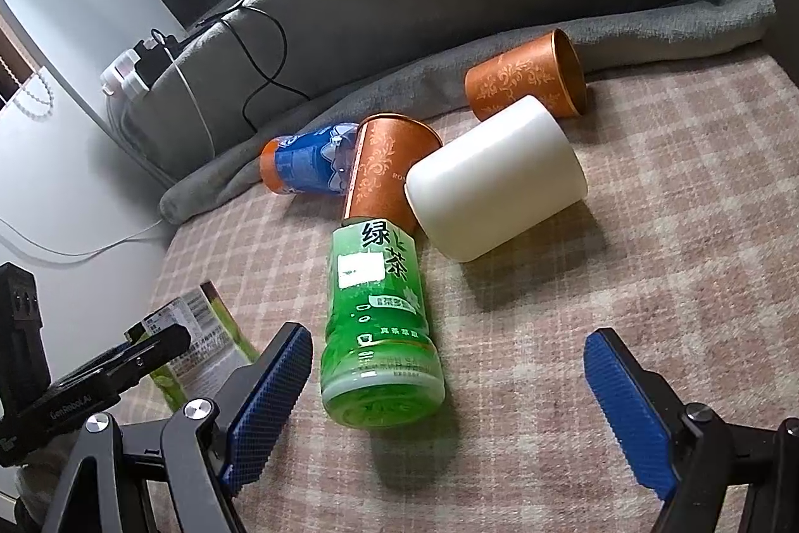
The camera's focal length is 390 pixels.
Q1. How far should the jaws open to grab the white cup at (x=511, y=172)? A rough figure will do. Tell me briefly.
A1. To fit around the white cup at (x=511, y=172), the fingers should spread 7 cm.

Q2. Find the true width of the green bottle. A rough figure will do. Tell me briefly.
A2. The green bottle has a width of 5 cm.

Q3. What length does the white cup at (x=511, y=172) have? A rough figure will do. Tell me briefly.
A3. Physically, the white cup at (x=511, y=172) is about 9 cm in length.

